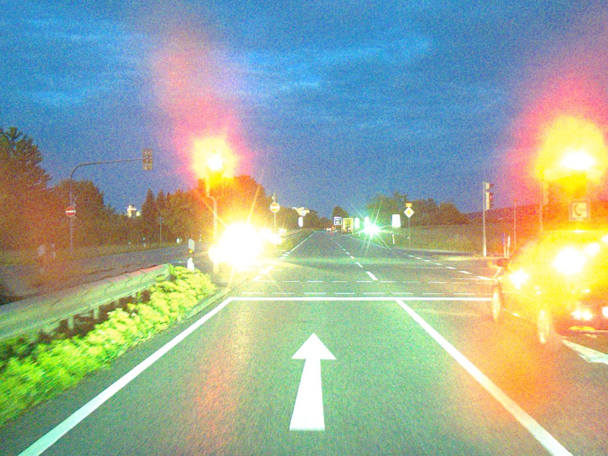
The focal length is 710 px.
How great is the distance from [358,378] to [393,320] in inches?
177

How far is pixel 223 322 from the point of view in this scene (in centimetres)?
1121

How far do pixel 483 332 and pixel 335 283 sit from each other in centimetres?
893

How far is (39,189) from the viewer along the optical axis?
158 feet

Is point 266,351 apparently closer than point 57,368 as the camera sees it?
No

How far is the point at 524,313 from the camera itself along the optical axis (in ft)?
32.7

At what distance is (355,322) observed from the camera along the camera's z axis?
1130 centimetres

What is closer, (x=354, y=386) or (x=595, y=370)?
(x=354, y=386)

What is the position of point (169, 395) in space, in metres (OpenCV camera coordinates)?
(-1.22, 1.46, 6.48)

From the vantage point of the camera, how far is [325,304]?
1387 cm

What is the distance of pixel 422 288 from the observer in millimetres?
17696

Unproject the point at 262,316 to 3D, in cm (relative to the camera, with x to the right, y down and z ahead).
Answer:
(-69, 144, 1202)

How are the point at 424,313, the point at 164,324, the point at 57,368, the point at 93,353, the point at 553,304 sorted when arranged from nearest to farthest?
the point at 57,368
the point at 93,353
the point at 553,304
the point at 164,324
the point at 424,313

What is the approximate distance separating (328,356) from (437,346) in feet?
5.30

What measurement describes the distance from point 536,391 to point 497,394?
41 centimetres

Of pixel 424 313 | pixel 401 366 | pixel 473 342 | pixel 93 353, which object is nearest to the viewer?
pixel 93 353

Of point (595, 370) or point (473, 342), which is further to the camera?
point (473, 342)

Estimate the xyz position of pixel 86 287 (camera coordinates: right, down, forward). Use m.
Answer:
(-2.68, 0.69, 8.83)

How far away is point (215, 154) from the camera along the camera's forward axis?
2115 centimetres

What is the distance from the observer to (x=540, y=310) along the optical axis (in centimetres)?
915

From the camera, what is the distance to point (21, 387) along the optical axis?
19.2ft

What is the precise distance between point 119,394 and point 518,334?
5958mm

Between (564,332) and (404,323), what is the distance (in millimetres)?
3057
